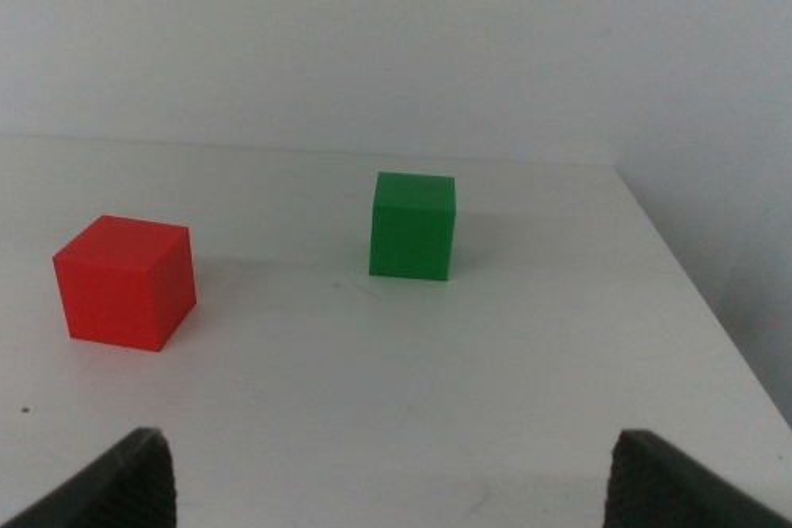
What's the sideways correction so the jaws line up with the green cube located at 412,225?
right: 2.6cm
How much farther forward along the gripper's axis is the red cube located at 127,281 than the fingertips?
24.3cm
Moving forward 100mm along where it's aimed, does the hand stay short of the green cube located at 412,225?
yes
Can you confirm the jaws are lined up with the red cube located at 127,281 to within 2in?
no
